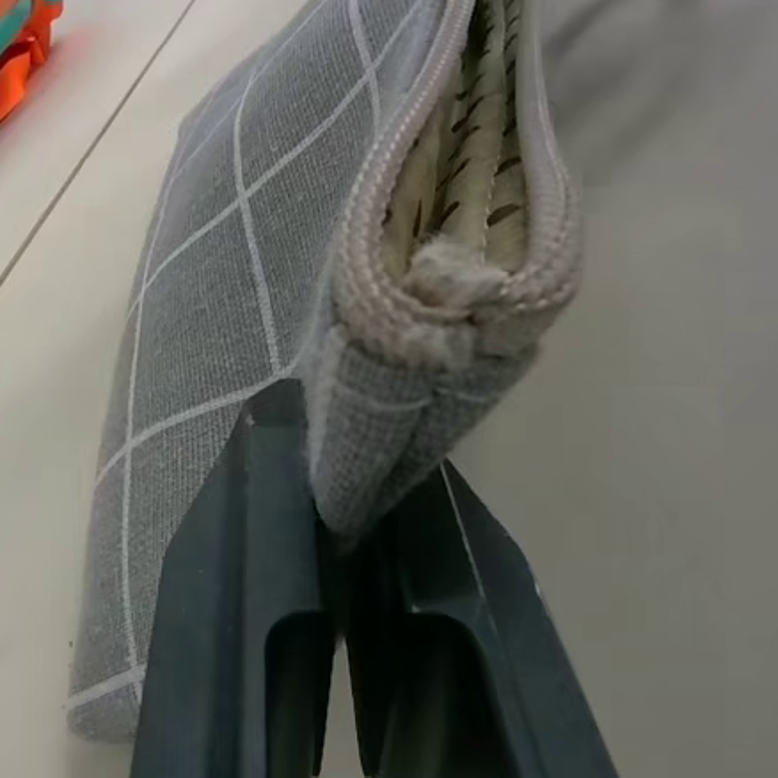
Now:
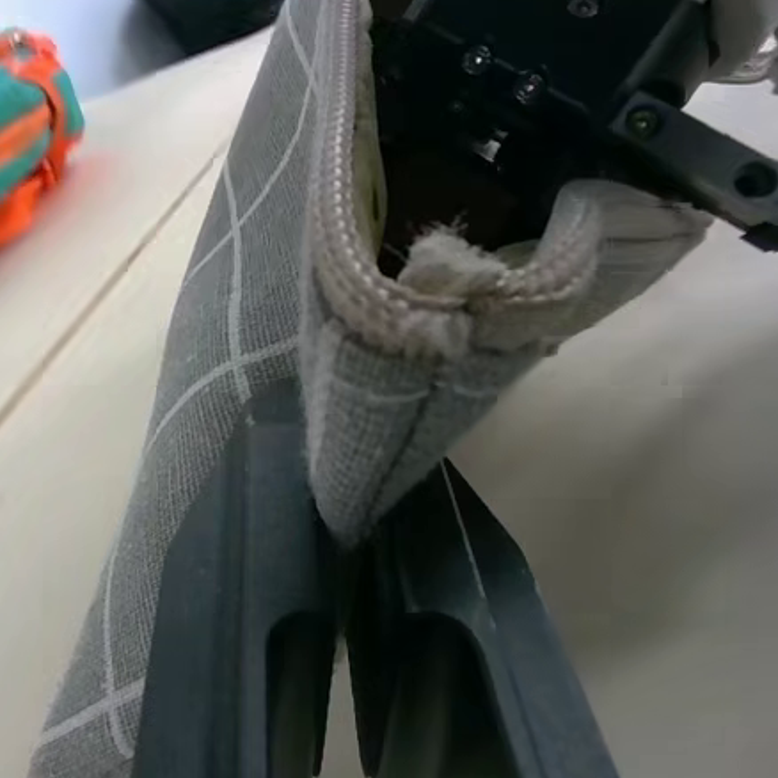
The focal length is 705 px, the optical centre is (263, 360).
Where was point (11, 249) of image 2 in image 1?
[11, 119]
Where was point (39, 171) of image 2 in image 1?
[26, 43]
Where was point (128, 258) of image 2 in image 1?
[126, 92]
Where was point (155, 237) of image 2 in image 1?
[149, 68]
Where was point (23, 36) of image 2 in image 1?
out of view
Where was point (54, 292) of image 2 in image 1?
[58, 139]
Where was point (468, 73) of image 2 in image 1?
out of view
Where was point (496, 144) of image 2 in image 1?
out of view
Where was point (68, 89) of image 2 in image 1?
out of view
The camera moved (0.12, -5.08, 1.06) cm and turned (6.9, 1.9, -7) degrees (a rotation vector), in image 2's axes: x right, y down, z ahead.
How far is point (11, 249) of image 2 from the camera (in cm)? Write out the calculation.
In image 1: (11, 119)
Lens distortion: small
With the camera's turn undone = (11, 119) rotated by (-6.9, -1.9, 7) degrees = (19, 179)
Parallax in y = 179 - 249 = -70 px
Pixels from centre = 179 - 360 = -181 px
Depth = (focal length * move down - pixels from centre * move ahead) / parallax = (705 * (-5.08) - (-181) * 1.06) / (-70) = (-3581.4 - (-191.86)) / (-70) = -3389.54 / (-70) = 48.4 cm
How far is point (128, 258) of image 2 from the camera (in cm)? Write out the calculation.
In image 1: (126, 92)
Lens distortion: small
With the camera's turn undone = (126, 92) rotated by (-6.9, -1.9, 7) degrees = (135, 168)
Parallax in y = 168 - 258 = -90 px
Pixels from centre = 168 - 360 = -192 px
Depth = (focal length * move down - pixels from centre * move ahead) / parallax = (705 * (-5.08) - (-192) * 1.06) / (-90) = (-3581.4 - (-203.52)) / (-90) = -3377.88 / (-90) = 37.5 cm
